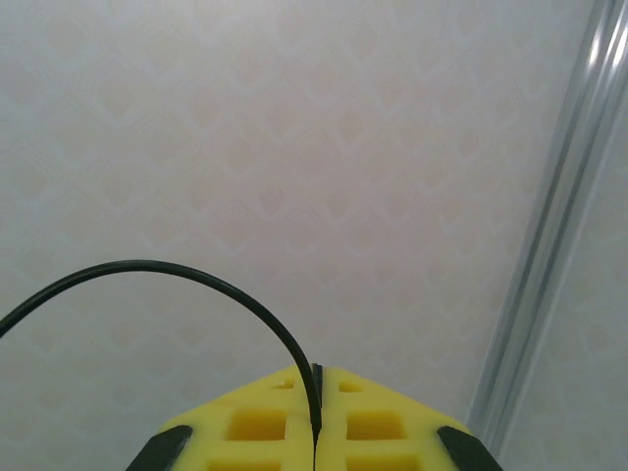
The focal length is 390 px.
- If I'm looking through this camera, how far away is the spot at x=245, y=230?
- Depth: 35.5 centimetres.
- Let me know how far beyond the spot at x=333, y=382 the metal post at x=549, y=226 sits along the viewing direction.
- It's 33.8 centimetres deeper.
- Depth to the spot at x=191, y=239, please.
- 34.6 centimetres.
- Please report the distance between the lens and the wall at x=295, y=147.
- I'd say 33.9 centimetres.
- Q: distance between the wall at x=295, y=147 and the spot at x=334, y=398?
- Just about 28.8 centimetres.
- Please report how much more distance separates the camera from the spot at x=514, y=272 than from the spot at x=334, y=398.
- Close to 38.0 centimetres.
